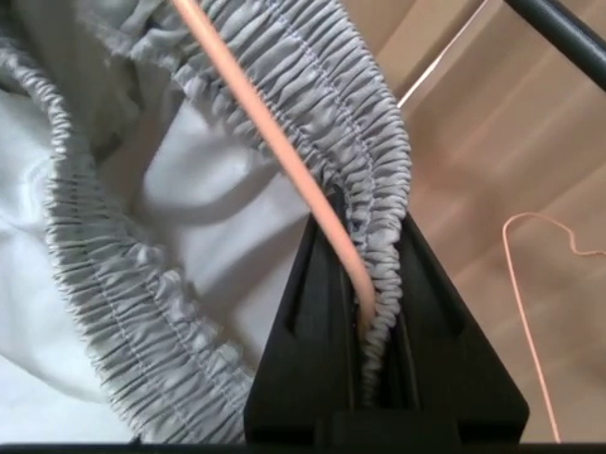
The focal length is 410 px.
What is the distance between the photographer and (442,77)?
0.494 metres

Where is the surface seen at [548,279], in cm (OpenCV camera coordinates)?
(31.6, 6.7, 49.9)

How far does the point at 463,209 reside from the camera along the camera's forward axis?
0.536 metres

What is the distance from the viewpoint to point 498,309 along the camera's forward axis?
1.827 feet

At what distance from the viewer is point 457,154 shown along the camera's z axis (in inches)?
20.28

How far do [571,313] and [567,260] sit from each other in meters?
0.075

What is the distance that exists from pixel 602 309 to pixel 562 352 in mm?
86

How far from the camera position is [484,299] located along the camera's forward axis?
56.5 centimetres

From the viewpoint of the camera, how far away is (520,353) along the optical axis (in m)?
0.559

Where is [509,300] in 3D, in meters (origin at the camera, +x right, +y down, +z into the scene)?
(0.286, 0.102, 0.542)

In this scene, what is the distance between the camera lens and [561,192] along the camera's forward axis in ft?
1.493

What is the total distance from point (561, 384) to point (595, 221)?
24.5 cm

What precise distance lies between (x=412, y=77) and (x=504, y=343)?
0.398 m

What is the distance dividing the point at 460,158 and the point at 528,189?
0.300 ft

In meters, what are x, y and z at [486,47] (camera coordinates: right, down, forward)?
(0.212, -0.207, 0.451)

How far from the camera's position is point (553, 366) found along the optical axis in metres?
0.535

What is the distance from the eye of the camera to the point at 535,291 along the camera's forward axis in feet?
1.692

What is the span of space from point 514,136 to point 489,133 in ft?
0.097
